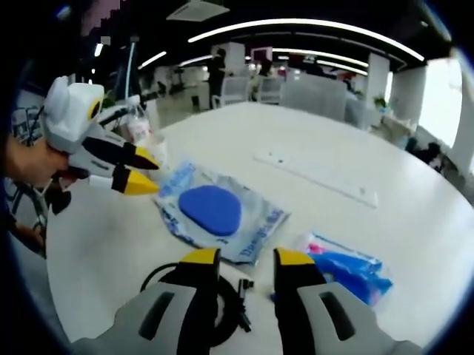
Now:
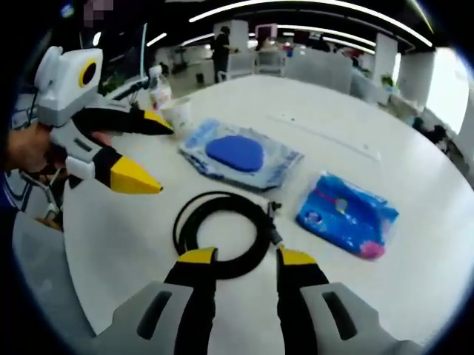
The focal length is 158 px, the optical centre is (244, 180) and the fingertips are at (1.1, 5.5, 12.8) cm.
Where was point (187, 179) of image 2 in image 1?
[157, 237]
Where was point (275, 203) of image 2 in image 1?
[247, 280]
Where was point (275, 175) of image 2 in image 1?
[251, 246]
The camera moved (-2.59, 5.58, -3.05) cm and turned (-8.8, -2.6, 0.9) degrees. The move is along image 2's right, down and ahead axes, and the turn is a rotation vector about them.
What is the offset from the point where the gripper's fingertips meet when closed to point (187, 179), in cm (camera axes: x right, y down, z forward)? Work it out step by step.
Match in image 1: (157, 237)
Lens distortion: too large to triangulate
Estimated depth ≈ 24.1 cm
Right of the camera ≈ -9.0 cm
Down from the camera ≈ -0.1 cm
From the fingertips = (right, down, depth) - fingertips = (-9.0, -0.1, 24.1) - (1.1, 5.5, 12.8) = (-10.1, -5.6, 11.3) cm
Between the fingers? no
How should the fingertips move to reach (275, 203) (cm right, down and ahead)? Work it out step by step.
Match in image 1: (247, 280)
Lens distortion: too large to triangulate
Estimated depth ≈ 18.5 cm
Right of the camera = (x - centre x) * depth / focal length = (275 - 244) * 18.5 / 158 = 3.6 cm
Down from the camera = (y - centre y) * depth / focal length = (203 - 180) * 18.5 / 158 = 2.7 cm
From the fingertips = (right, down, depth) - fingertips = (3.6, 2.7, 18.5) - (1.1, 5.5, 12.8) = (2.5, -2.8, 5.7) cm
Between the fingers? no
